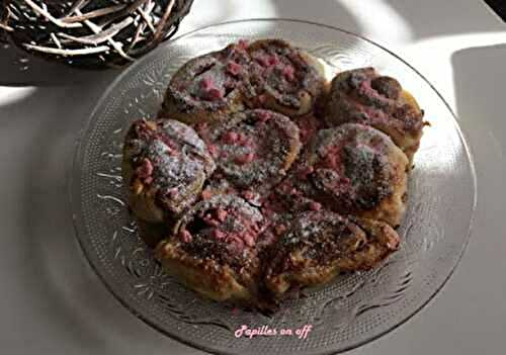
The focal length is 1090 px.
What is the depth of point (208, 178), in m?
0.789
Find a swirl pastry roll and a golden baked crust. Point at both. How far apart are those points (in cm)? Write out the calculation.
Swirl pastry roll: pixel (326, 250), depth ≈ 73.8 cm
Golden baked crust: pixel (270, 171), depth ≈ 78.8 cm
Difference in the image plane ≈ 6.5 cm
Depth difference = 78.8 - 73.8 = 5.0 cm
Distance = √(difference in the image plane² + depth difference²) = √(6.5² + 5.0²) = 8.2 cm
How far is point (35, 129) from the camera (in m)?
0.875
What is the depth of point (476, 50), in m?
0.950
